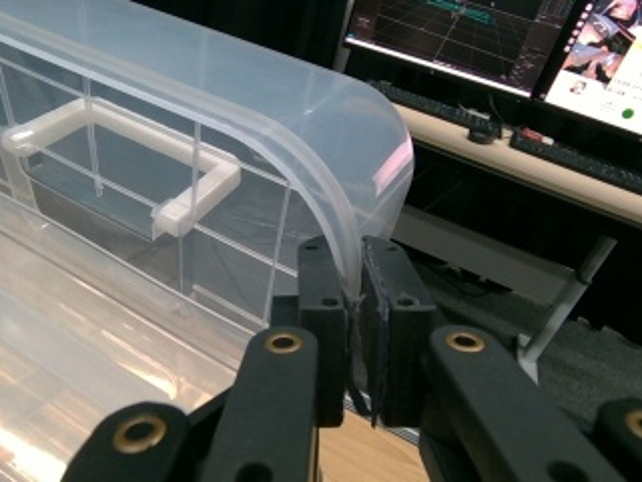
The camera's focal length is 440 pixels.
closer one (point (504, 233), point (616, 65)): point (616, 65)
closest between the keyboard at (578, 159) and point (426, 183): keyboard at (578, 159)
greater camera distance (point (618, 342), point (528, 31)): point (618, 342)
